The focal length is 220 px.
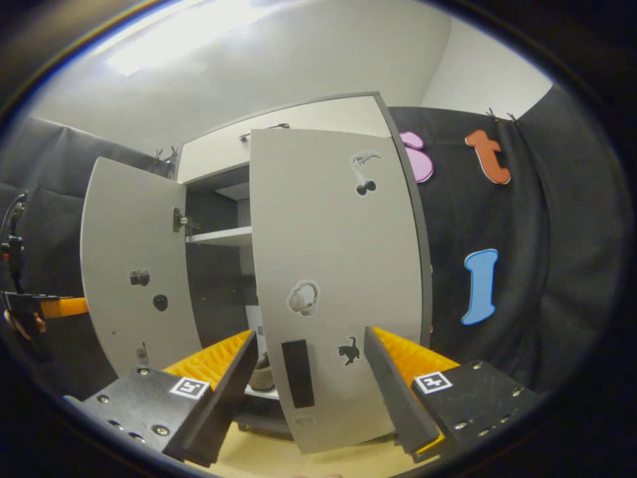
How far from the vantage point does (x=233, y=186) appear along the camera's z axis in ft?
1.672

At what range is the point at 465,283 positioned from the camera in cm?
57.5

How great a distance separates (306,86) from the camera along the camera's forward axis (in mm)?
1305

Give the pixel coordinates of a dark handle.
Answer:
(298, 373)

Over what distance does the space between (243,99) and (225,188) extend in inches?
59.19

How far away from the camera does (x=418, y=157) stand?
617mm

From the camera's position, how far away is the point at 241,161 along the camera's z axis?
0.388 metres

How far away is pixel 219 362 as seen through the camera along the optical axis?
0.300 ft

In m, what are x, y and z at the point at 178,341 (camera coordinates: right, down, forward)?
(-0.294, 0.247, 0.330)

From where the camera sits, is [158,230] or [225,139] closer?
[158,230]

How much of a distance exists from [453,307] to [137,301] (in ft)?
2.831

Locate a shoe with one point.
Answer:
(263, 375)

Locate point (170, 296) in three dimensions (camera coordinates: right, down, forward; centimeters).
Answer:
(-30.3, 13.4, 34.7)

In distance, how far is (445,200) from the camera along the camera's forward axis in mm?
594

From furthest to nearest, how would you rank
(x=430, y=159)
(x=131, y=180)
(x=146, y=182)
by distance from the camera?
(x=430, y=159), (x=146, y=182), (x=131, y=180)

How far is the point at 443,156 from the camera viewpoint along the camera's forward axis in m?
0.591

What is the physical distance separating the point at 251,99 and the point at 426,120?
149.1 cm

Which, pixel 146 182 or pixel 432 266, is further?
pixel 432 266

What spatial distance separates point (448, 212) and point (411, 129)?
366 mm
